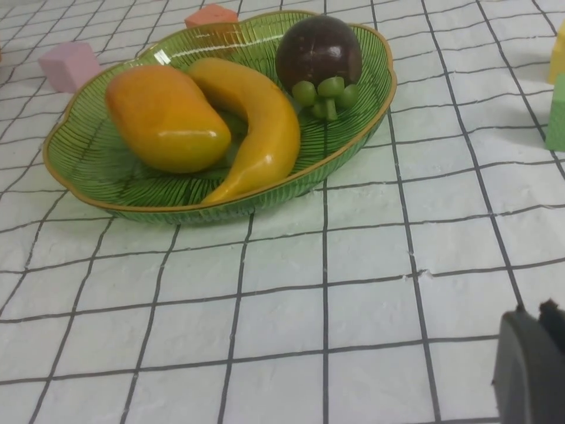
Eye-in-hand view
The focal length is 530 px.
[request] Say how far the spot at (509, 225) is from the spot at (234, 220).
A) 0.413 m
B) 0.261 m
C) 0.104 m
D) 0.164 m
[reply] D
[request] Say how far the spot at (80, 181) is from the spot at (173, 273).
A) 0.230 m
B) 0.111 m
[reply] B
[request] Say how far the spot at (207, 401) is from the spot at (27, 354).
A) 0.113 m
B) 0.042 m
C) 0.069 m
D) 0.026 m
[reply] A
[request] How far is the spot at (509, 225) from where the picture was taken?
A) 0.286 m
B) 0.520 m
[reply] A
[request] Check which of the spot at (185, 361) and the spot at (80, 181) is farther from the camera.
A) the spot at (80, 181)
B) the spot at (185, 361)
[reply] A
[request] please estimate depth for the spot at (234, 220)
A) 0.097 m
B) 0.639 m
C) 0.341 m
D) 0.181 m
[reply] C
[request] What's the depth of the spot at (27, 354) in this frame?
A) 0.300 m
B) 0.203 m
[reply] A
